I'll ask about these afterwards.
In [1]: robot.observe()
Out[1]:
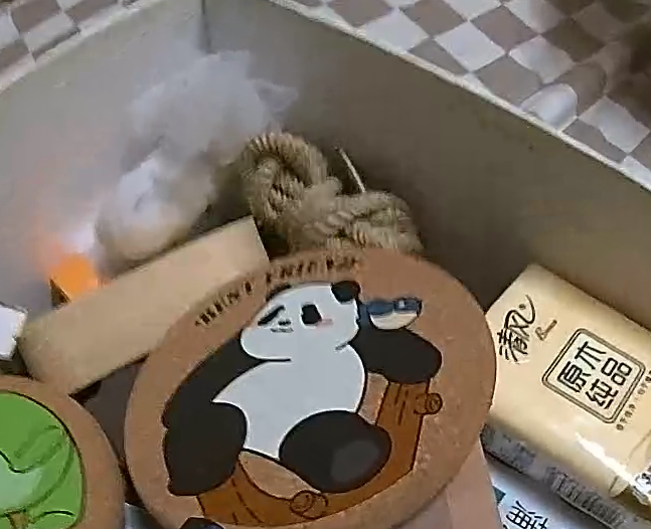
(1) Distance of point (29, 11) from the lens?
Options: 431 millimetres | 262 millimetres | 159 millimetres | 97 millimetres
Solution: 431 millimetres
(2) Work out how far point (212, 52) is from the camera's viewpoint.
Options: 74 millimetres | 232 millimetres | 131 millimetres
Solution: 232 millimetres
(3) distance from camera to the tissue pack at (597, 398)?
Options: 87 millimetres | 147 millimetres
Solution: 147 millimetres
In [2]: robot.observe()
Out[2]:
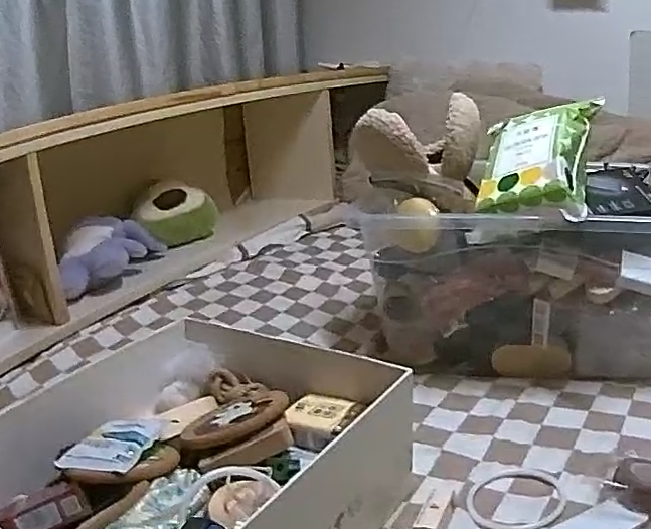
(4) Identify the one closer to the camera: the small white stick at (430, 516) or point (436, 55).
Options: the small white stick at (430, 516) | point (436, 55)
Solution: the small white stick at (430, 516)
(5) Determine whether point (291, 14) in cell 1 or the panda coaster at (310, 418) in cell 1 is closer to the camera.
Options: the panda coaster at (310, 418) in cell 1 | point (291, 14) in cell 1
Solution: the panda coaster at (310, 418) in cell 1
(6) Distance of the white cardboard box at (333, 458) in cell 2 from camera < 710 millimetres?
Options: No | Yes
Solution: Yes
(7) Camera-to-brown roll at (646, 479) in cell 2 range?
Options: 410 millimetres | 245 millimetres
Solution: 410 millimetres
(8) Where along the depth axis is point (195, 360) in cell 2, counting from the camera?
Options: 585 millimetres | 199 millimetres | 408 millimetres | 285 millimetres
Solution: 585 millimetres
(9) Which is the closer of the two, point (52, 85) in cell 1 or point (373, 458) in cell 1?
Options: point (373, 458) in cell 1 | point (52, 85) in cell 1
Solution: point (373, 458) in cell 1
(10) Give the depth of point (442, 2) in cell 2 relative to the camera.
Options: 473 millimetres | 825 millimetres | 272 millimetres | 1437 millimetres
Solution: 1437 millimetres
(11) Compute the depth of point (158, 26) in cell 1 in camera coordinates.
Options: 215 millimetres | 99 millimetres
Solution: 215 millimetres
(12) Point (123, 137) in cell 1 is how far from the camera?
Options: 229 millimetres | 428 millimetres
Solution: 229 millimetres
